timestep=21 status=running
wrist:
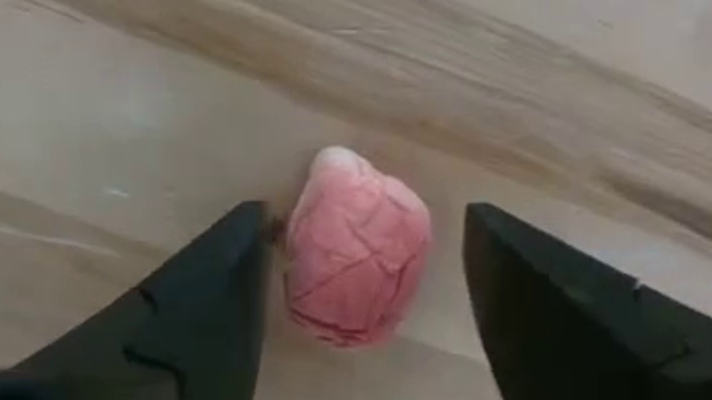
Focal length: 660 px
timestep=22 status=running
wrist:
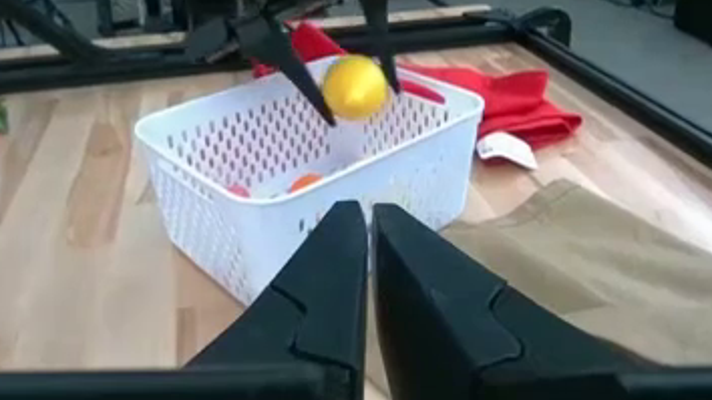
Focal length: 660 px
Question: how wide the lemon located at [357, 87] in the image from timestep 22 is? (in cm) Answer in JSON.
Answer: {"answer_cm": 4.2}

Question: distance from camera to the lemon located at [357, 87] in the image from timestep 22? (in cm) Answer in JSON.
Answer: {"answer_cm": 42.0}

